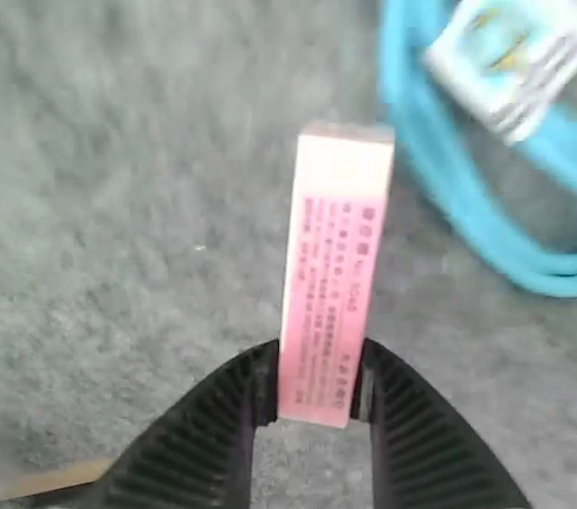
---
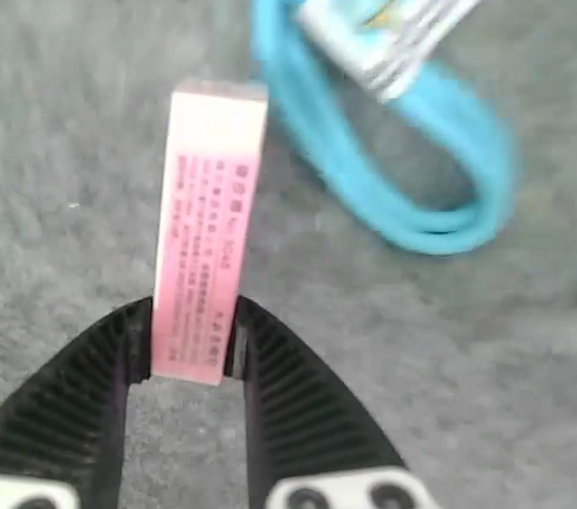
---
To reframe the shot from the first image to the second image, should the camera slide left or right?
right
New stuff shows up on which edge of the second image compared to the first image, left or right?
right
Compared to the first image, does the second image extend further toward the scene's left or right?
right
